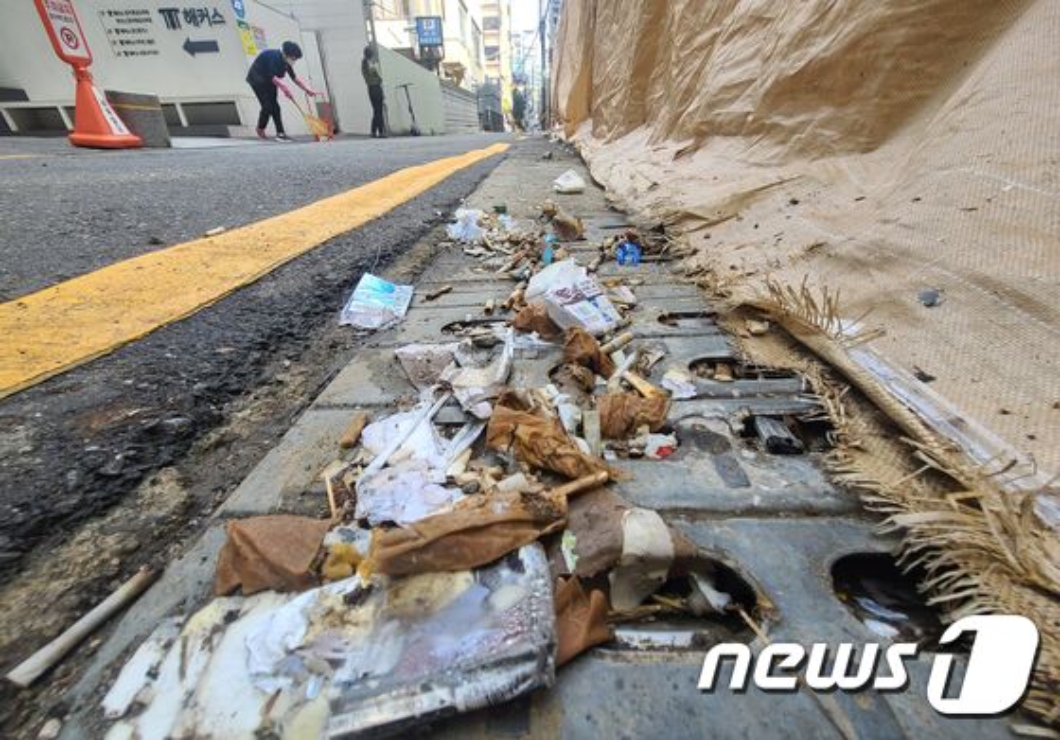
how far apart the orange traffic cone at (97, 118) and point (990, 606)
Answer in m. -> 5.482 m
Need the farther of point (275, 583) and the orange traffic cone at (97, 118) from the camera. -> The orange traffic cone at (97, 118)
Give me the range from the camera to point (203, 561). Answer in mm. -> 516 mm
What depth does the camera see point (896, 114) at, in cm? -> 96.6 cm
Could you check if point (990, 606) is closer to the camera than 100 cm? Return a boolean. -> True
